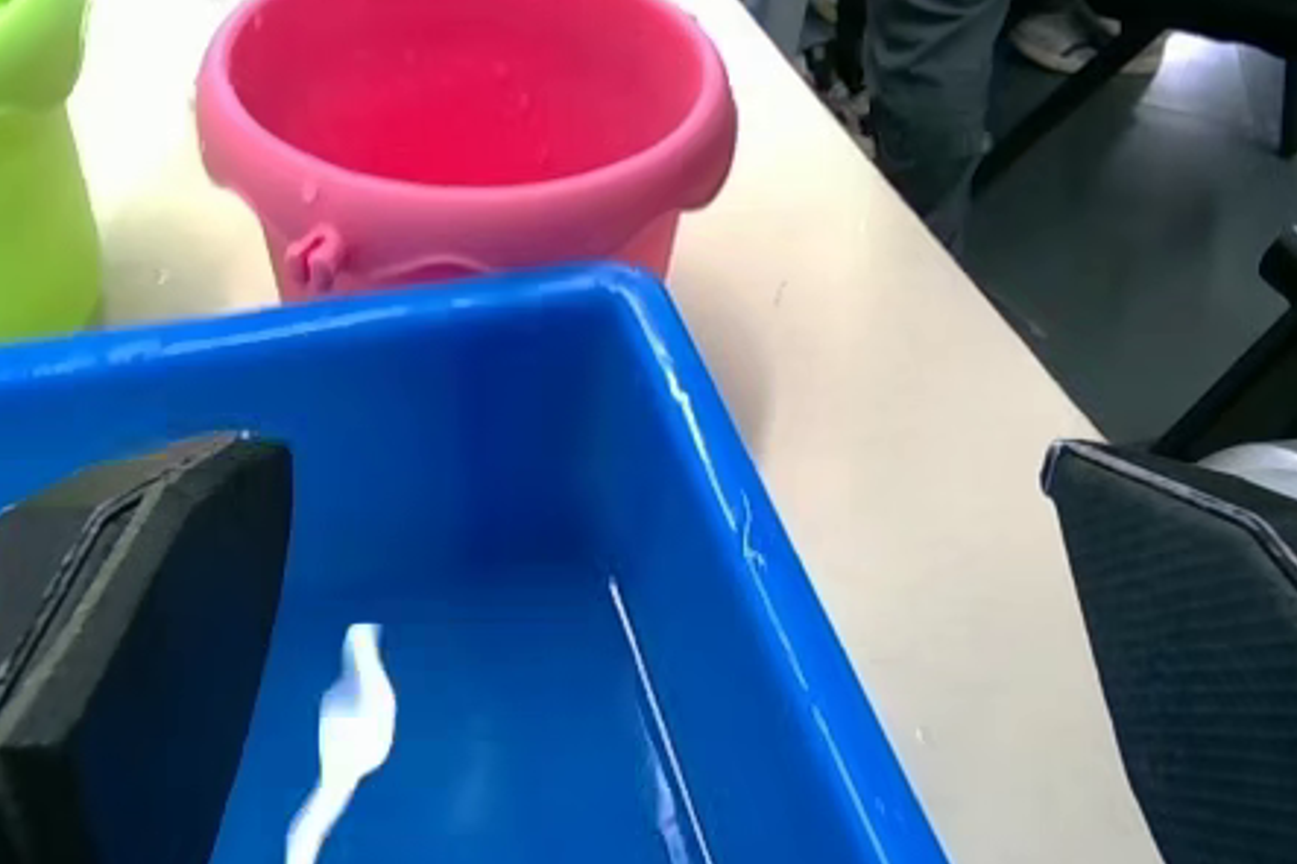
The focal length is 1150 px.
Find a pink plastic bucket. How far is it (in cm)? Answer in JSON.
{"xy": [423, 112], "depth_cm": 28.1}
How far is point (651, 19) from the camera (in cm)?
26.5
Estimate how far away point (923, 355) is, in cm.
31.2
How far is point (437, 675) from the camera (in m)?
0.211
